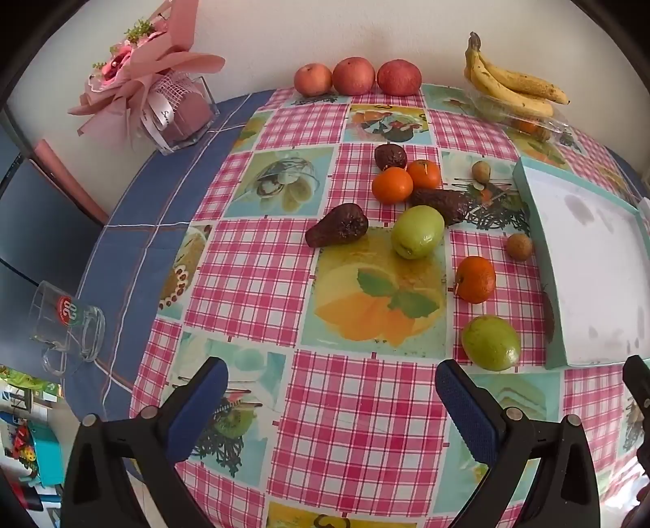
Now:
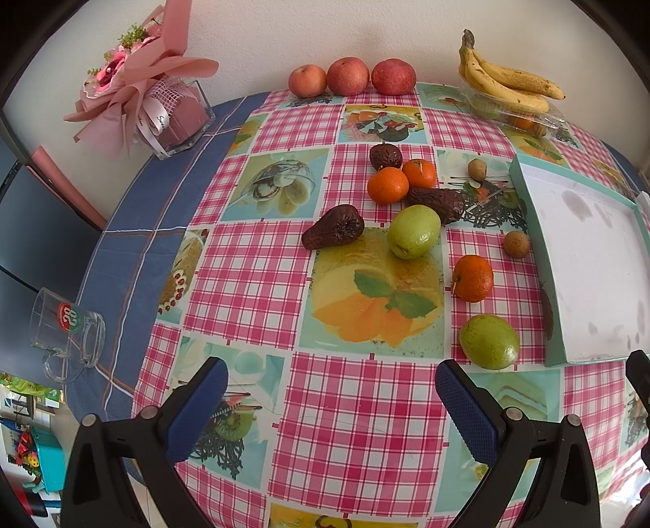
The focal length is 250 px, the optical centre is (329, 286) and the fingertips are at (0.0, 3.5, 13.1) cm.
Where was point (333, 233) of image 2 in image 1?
[337, 232]
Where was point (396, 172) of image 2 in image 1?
[400, 172]
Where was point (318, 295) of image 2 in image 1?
[320, 293]
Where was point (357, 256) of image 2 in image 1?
[360, 255]
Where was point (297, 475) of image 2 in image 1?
[297, 473]
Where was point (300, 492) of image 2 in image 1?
[299, 491]
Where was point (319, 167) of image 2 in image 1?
[323, 165]
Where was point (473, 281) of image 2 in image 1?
[476, 282]
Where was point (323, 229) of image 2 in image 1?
[328, 227]
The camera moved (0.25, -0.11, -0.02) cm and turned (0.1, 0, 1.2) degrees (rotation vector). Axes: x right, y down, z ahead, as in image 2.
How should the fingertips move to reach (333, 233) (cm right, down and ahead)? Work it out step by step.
Same point in image 1: (337, 232)
Lens distortion: small
Without the rotation = (337, 232) rotated by (-0.1, 0, -1.2) degrees = (336, 232)
Parallax in x = 336 - 333 = 3 px, too small to triangulate
Estimated depth: about 20.2 cm
Right of the camera = (x - centre x) * depth / focal length = (333 - 329) * 20.2 / 250 = 0.3 cm
Down from the camera = (y - centre y) * depth / focal length = (233 - 286) * 20.2 / 250 = -4.3 cm
Offset = (right, down, depth) - fingertips = (0.3, -4.3, 20.2) - (0.0, 3.5, 13.1) = (0.3, -7.8, 7.1) cm
Between the fingers? no
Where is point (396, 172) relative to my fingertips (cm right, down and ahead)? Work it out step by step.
Same point in image 1: (400, 172)
Lens distortion: too large to triangulate
Estimated depth: about 20.6 cm
Right of the camera: about 6.1 cm
Down from the camera: about -10.4 cm
Offset = (right, down, depth) - fingertips = (6.1, -10.4, 20.6) - (0.0, 3.5, 13.1) = (6.1, -13.9, 7.5) cm
Between the fingers? no
